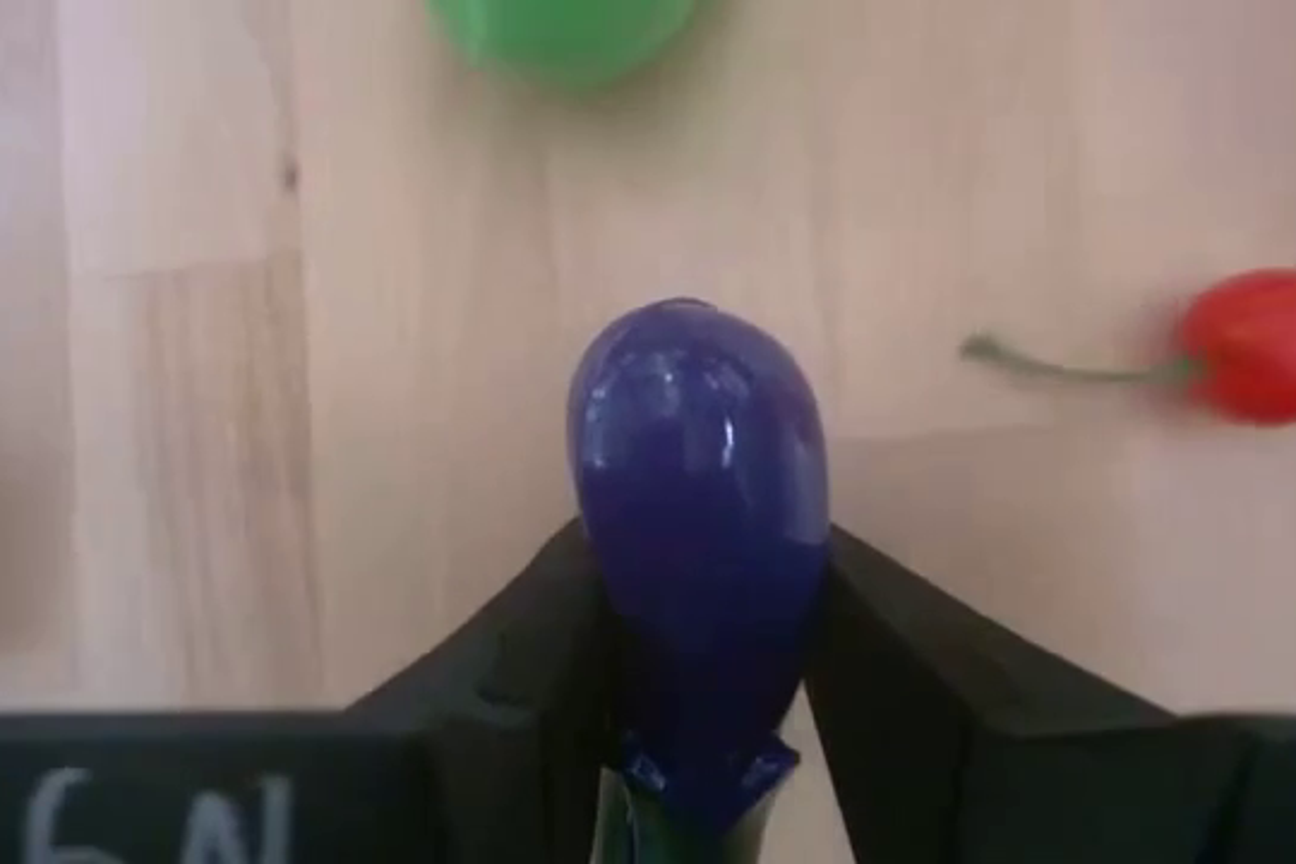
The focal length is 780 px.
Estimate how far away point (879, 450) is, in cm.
13.5
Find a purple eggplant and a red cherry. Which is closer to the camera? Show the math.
Purple eggplant: at (699, 519), depth ≈ 8.2 cm
Red cherry: at (1282, 342), depth ≈ 11.0 cm
Depths: 8.2 < 11.0
Closer to the camera: purple eggplant
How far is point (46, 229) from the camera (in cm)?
14.9
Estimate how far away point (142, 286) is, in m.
0.147
